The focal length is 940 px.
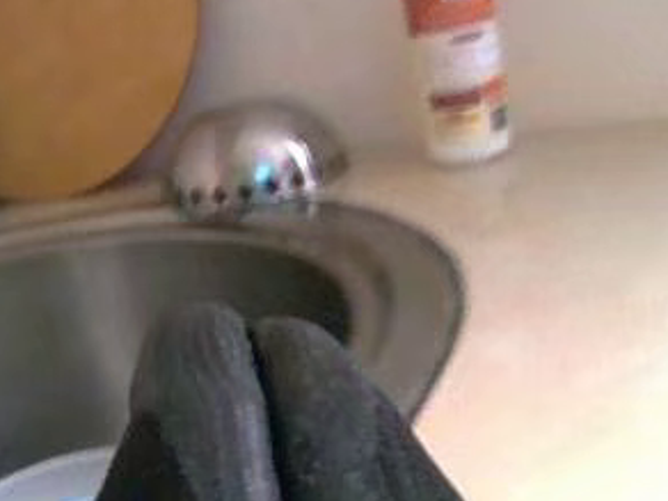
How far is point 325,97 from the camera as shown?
654 millimetres

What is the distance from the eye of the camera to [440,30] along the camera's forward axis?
0.545 m

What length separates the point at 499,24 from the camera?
602mm

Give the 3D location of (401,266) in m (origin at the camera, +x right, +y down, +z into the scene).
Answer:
(0.028, 0.007, 0.416)

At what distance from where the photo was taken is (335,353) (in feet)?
0.280

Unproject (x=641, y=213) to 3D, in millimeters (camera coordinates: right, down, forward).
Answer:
(133, -16, 434)

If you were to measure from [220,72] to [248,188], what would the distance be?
141 millimetres

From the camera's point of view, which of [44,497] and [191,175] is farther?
[191,175]

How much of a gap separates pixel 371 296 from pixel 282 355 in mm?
317

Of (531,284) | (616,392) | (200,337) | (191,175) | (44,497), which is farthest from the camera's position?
(191,175)

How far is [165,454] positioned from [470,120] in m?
0.506

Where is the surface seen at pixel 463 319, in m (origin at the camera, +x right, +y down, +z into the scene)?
(0.045, 0.024, 0.342)

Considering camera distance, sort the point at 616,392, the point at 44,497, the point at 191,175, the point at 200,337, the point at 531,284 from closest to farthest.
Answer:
the point at 200,337 < the point at 616,392 < the point at 531,284 < the point at 44,497 < the point at 191,175

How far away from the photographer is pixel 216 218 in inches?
22.58

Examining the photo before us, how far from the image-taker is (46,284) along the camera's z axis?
0.591 metres

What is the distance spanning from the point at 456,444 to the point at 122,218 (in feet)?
1.307

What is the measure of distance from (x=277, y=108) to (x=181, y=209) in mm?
93

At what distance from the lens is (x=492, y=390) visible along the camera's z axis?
291 mm

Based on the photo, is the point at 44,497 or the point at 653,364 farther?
the point at 44,497

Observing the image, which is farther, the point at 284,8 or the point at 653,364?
the point at 284,8

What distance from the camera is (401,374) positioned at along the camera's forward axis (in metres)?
0.307

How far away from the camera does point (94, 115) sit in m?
0.679
